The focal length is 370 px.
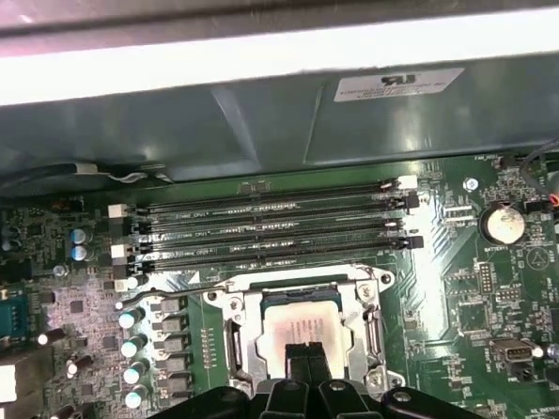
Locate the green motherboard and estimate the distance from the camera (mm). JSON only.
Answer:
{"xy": [473, 303], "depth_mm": 199}

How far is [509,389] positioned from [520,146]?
5.17 inches

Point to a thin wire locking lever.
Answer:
(184,293)

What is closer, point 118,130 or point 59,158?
point 118,130

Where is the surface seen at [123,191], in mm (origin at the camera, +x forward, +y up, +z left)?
(205, 10, 86)

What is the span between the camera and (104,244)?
204 millimetres

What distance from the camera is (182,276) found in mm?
202

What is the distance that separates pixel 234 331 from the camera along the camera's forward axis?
198mm

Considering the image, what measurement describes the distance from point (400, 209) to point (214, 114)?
0.389ft

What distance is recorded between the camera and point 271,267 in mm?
201

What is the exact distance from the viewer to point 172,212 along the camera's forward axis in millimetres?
202

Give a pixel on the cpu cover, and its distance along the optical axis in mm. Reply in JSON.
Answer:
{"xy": [231, 346], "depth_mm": 196}

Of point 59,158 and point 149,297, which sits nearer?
point 59,158

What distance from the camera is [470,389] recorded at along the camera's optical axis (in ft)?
0.646

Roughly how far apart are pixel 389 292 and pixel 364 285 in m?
0.017

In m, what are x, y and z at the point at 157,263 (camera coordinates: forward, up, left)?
(0.200, -0.029, 0.065)

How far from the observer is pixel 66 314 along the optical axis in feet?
0.663

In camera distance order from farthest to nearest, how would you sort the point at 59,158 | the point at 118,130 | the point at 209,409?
1. the point at 59,158
2. the point at 118,130
3. the point at 209,409

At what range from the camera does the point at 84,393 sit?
199 millimetres

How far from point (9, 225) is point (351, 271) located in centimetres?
18.8
